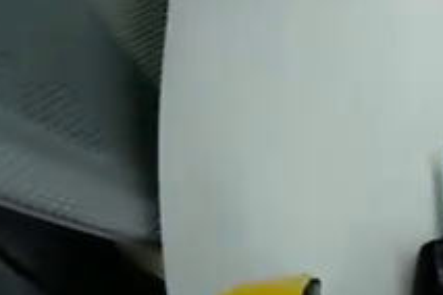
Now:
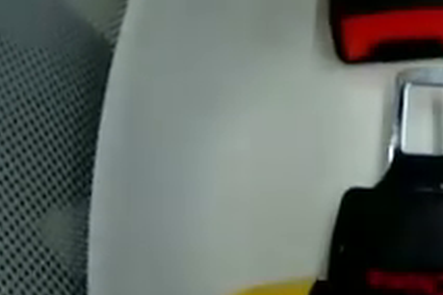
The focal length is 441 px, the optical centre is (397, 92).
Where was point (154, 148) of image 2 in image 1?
[221, 20]
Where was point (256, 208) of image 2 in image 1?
[303, 40]
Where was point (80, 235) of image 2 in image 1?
[145, 103]
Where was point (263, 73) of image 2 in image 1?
out of view
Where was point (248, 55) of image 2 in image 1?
out of view
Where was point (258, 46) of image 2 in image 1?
out of view
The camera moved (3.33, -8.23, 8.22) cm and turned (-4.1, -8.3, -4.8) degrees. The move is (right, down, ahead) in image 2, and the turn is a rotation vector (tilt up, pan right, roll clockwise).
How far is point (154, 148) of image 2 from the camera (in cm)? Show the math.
In image 1: (221, 20)
Lens distortion: too large to triangulate
Depth ≈ 14.6 cm
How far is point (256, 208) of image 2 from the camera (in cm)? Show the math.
In image 1: (303, 40)
Lens distortion: too large to triangulate
Depth ≈ 13.5 cm
